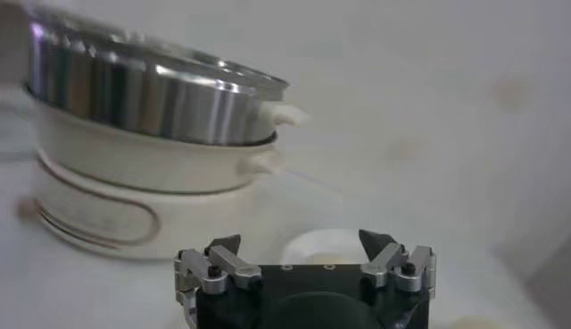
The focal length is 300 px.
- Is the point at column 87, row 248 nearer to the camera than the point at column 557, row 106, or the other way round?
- the point at column 87, row 248
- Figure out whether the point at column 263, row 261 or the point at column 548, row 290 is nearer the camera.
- the point at column 263, row 261
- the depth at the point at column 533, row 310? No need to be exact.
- 48 centimetres
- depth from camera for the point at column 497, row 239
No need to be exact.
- 64 centimetres
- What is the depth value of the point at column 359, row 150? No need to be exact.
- 69 centimetres
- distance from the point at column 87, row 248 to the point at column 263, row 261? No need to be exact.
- 20 centimetres
